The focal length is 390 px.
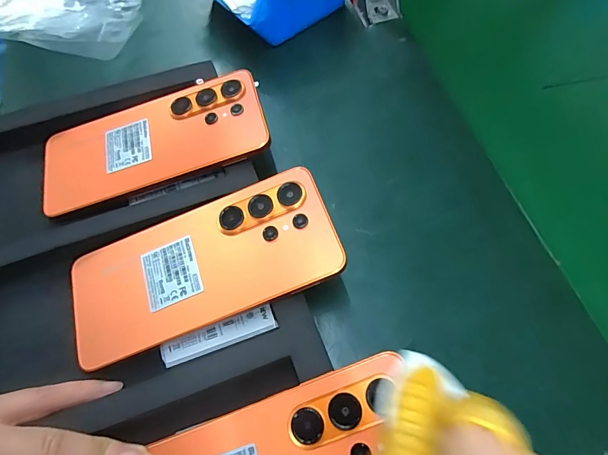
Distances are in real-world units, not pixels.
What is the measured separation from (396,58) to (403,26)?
1.80 inches

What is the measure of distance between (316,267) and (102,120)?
21.0 centimetres

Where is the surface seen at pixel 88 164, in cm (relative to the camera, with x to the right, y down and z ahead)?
(-15.8, -4.6, 28.6)

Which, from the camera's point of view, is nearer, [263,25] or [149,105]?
[149,105]

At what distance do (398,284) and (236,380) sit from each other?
12.3cm

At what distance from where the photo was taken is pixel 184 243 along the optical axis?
248 millimetres

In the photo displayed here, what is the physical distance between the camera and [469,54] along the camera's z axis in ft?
5.740

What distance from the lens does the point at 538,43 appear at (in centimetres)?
160.1

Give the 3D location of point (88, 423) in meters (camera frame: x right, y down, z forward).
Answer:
(-0.112, 0.102, 0.202)

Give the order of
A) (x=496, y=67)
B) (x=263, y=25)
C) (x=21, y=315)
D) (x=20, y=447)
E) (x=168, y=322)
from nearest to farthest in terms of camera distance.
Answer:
(x=20, y=447) < (x=168, y=322) < (x=21, y=315) < (x=263, y=25) < (x=496, y=67)

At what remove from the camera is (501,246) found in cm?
27.1

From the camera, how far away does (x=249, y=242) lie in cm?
24.0

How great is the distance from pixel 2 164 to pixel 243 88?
199mm

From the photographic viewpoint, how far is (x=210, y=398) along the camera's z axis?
219 mm

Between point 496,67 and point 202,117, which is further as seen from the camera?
point 496,67

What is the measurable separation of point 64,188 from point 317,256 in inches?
7.54

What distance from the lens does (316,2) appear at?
0.375 metres

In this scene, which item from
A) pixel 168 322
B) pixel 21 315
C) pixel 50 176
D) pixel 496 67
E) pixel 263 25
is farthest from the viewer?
pixel 496 67

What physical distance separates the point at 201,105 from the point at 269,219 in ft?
0.367

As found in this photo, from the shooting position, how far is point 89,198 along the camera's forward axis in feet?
0.897

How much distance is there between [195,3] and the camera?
0.416 meters

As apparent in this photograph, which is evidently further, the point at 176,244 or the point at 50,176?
the point at 50,176

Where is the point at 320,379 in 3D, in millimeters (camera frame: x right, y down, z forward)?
(8, 79, 202)
